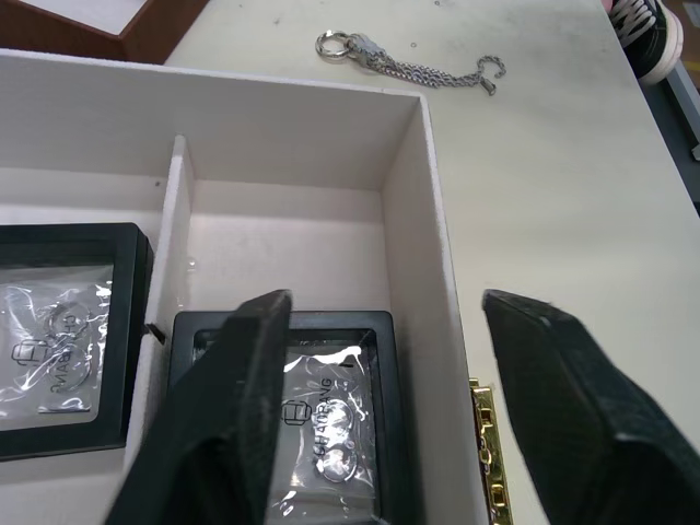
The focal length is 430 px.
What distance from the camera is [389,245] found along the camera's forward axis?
0.169 metres

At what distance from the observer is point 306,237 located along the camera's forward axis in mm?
171

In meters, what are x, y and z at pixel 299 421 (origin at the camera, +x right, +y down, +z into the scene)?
(-0.016, 0.050, 0.135)

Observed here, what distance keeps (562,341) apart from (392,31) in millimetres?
226

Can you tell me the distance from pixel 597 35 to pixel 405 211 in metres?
0.224

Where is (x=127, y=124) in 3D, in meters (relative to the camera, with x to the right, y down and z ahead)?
(-0.075, -0.046, 0.143)

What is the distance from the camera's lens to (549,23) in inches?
10.65

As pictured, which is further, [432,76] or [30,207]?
[432,76]

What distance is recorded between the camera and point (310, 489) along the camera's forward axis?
0.129 metres

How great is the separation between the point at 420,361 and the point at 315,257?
0.060 m

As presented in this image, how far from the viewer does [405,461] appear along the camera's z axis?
126 millimetres

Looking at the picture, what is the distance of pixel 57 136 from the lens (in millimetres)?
147

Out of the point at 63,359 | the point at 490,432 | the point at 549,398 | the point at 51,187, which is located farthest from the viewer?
the point at 51,187

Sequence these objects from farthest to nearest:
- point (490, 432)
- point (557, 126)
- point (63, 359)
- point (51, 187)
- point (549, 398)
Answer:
point (557, 126) → point (51, 187) → point (63, 359) → point (490, 432) → point (549, 398)

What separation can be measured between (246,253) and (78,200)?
6.7 centimetres

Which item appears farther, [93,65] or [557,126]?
[557,126]

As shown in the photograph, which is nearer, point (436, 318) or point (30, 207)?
point (436, 318)

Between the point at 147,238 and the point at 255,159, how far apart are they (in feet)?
0.156

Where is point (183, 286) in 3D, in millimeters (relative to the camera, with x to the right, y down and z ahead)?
(-58, 9, 149)

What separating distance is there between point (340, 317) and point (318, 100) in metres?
0.070

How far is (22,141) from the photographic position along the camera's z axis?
148 millimetres

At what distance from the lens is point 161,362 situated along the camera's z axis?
0.125m

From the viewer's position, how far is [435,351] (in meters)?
0.119
